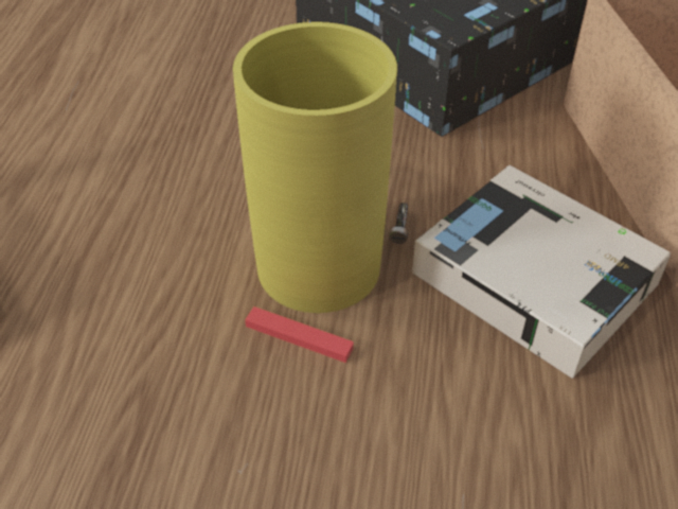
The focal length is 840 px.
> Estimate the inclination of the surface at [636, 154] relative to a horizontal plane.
90 deg
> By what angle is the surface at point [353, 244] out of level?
89 deg
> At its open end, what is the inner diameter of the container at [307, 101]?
70 millimeters
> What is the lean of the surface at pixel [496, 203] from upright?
90 deg
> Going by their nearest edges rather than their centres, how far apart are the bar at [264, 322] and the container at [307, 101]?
11 millimeters
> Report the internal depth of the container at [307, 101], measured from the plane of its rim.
137 millimeters
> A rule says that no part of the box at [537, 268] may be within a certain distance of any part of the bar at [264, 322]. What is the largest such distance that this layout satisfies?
65 millimeters
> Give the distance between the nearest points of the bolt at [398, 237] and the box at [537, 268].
17 millimeters
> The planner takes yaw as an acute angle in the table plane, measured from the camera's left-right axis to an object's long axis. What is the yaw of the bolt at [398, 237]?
80 deg
